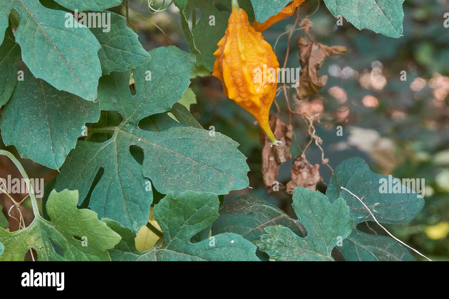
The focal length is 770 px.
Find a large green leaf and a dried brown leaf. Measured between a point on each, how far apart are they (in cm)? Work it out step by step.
Large green leaf: at (160, 148), depth ≈ 37.9 cm
Dried brown leaf: at (274, 151), depth ≈ 42.9 cm
Offset in the image plane ≈ 5.7 cm
Depth offset = 42.9 - 37.9 = 5.0 cm
Straight-line distance = √(offset in the image plane² + depth offset²) = √(5.7² + 5.0²) = 7.6 cm
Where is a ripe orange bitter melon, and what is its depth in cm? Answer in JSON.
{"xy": [247, 68], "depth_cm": 37.8}
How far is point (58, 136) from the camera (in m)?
0.36
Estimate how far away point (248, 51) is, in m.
0.38
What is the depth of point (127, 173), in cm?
37.4
